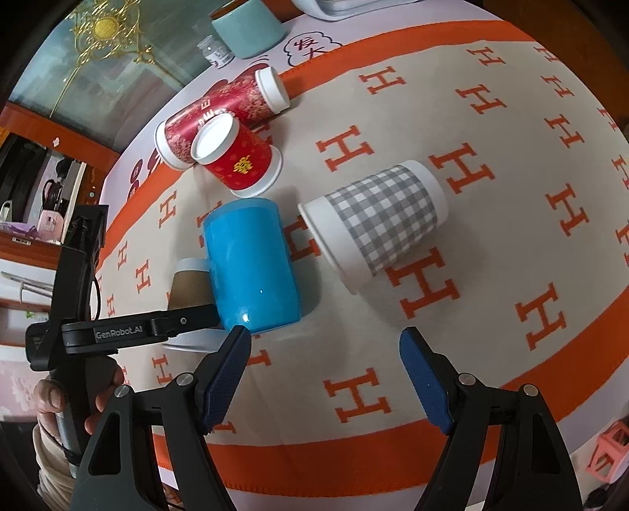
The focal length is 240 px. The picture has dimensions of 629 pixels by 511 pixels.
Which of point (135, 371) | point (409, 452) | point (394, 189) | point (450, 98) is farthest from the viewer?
point (135, 371)

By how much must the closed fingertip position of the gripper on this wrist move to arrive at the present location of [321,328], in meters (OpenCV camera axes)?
(-0.004, 0.016, 0.088)

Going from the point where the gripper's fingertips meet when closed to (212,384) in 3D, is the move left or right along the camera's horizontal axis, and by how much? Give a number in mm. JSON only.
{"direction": "left", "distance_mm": 44}

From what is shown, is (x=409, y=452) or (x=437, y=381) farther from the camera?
(x=409, y=452)

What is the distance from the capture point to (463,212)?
0.614 feet

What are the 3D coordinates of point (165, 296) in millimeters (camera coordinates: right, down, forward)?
(-235, 38, 300)

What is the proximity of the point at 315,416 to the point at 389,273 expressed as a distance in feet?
0.506

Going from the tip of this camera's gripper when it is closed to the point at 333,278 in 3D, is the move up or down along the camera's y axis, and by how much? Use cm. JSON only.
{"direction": "up", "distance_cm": 3.0}

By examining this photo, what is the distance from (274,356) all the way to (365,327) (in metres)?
0.095

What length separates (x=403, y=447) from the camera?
6.82 inches

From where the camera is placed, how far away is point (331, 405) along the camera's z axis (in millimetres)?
203

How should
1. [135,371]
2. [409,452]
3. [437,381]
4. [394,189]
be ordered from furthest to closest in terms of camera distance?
[135,371]
[409,452]
[394,189]
[437,381]

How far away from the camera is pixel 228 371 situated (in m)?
0.092

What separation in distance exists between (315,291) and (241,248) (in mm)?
78

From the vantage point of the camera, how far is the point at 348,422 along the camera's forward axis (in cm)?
19.4

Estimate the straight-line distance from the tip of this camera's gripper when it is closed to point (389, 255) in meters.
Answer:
0.069

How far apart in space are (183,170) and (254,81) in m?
0.174

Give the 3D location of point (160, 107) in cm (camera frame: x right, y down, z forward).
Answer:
(-51.9, -51.4, 49.5)

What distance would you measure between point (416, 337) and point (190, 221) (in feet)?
1.050

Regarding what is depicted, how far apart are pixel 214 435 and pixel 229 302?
0.703 ft

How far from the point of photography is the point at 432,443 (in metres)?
0.165

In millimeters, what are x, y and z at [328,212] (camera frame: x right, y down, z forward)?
(2, -36, 149)

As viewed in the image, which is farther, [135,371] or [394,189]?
[135,371]

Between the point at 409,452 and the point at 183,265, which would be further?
the point at 183,265

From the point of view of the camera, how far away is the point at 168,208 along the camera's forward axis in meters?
0.328

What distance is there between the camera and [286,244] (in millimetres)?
240

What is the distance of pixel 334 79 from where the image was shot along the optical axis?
0.257 metres
